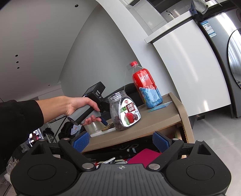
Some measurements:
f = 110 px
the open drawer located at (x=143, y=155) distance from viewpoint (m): 0.27
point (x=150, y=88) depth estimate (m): 0.44
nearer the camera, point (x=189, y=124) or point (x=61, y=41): point (x=189, y=124)
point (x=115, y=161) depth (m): 0.32
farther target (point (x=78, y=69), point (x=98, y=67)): point (x=78, y=69)
